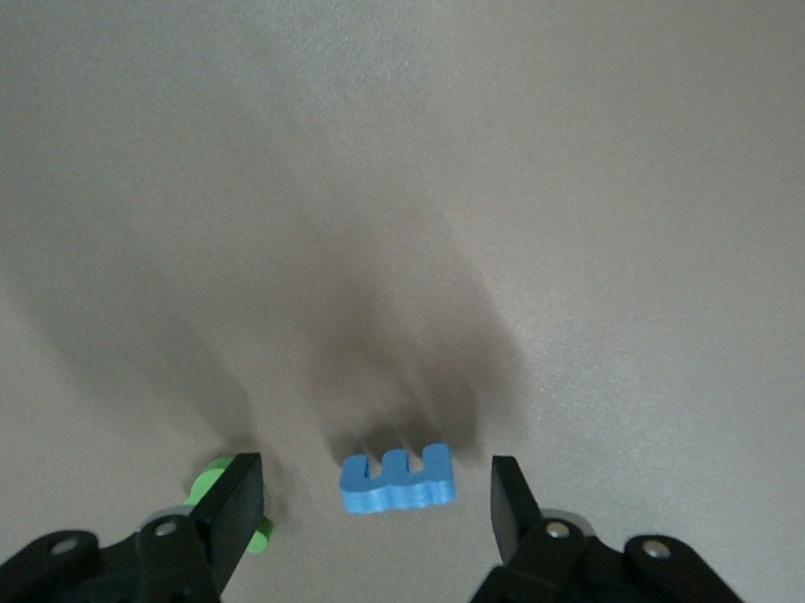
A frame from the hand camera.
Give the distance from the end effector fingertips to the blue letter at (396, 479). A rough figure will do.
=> 2 cm
